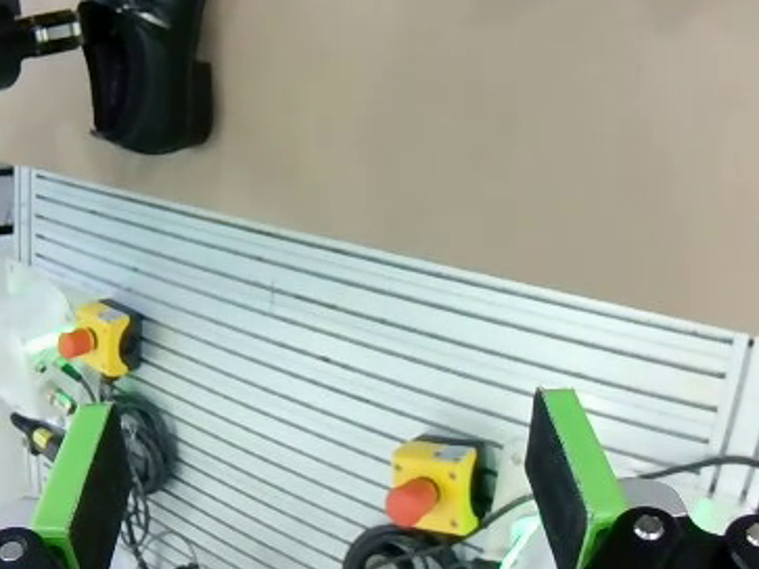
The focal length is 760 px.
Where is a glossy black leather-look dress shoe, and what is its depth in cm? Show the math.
Position in the image: (141, 13)
Edge pixels: (80, 7), (203, 5)
Size in pixels = √((203 - 80)² + (7 - 5)²) = 123 px
Physical size ≈ 10.5 cm
Distance from the camera = focal length × physical size / size in pixels = 760 × 10.5 / 123 = 64.9 cm
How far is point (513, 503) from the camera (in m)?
0.65
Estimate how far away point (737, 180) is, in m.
0.42
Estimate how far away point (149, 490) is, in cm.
95.7
